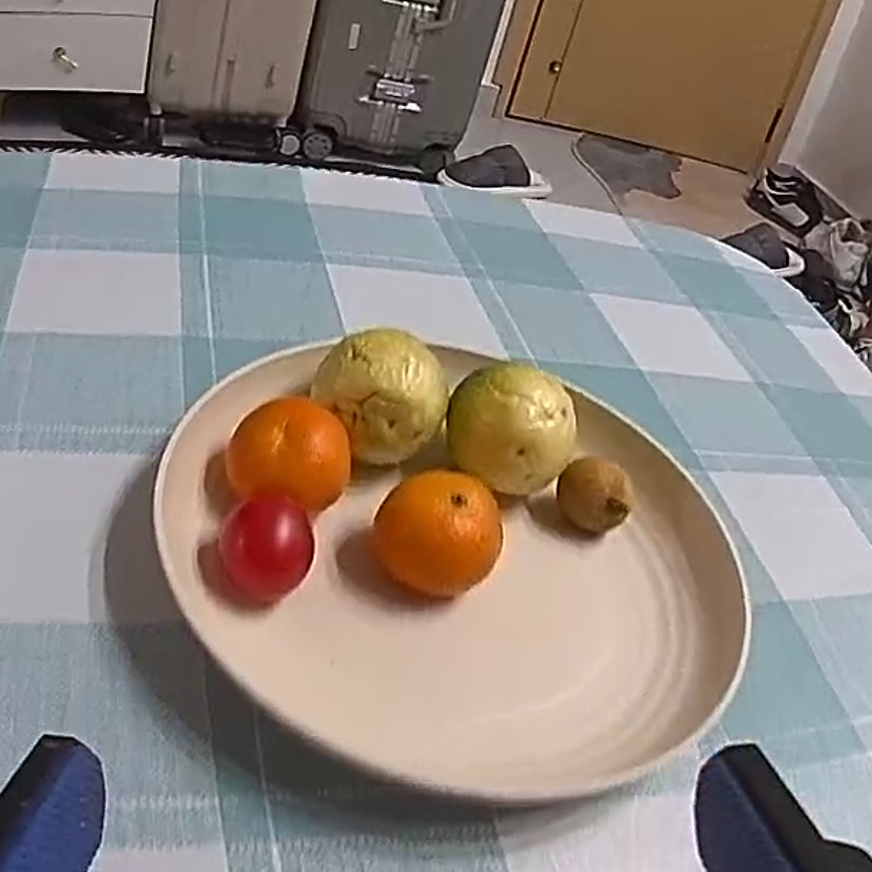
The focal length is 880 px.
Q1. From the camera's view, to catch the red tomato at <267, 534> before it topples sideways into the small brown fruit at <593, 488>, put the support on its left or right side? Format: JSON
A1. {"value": "right"}

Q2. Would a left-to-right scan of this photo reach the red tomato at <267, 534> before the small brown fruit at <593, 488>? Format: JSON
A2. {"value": "yes"}

